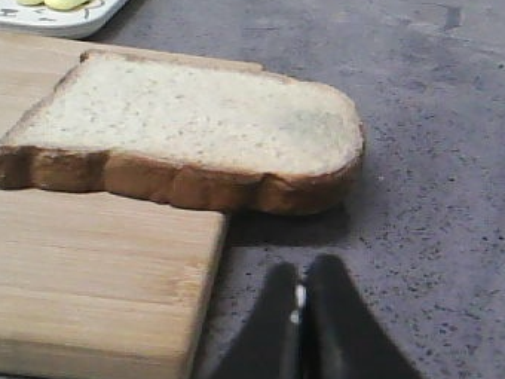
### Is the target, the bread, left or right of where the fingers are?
left

